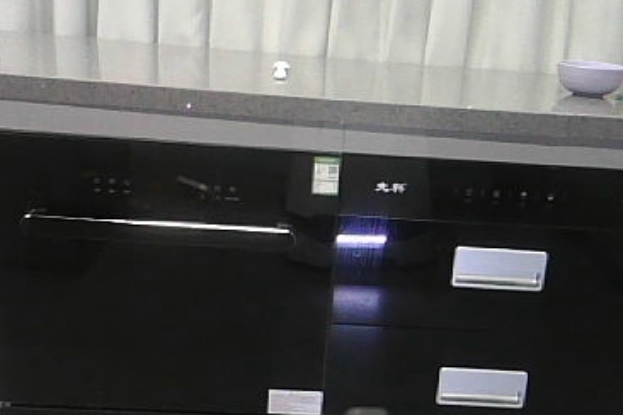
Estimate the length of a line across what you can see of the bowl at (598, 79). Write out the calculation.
Real size ≈ 11.2 cm
Endpoints: (559, 76), (622, 81)
Size in the image = √((622 - 559)² + (81 - 76)²) = 63 px
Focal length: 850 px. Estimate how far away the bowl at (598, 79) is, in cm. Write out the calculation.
Distance = focal length · real size / size in the image = 850 · 11.2 / 63 = 151.1 cm
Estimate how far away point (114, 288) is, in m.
1.47
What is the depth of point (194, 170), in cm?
141.0
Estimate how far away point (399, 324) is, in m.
1.52
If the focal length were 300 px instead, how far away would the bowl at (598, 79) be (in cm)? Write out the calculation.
Distance = focal length · real size / size in the image = 300 · 11.2 / 63 = 53.3 cm
